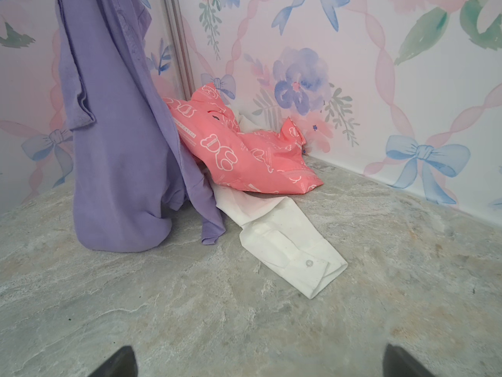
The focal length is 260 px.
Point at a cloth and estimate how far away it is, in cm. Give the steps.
Pixel: (279, 235)
Opposite edges: (249, 251), (298, 208)
Size in the image = √((298 - 249)² + (251 - 208)²) = 65 px
True size ≈ 12.3 cm
Depth = focal length × true size / size in the image = 260 × 12.3 / 65 = 49.2 cm
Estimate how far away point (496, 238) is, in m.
0.450
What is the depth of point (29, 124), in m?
0.567
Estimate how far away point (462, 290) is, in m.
0.386
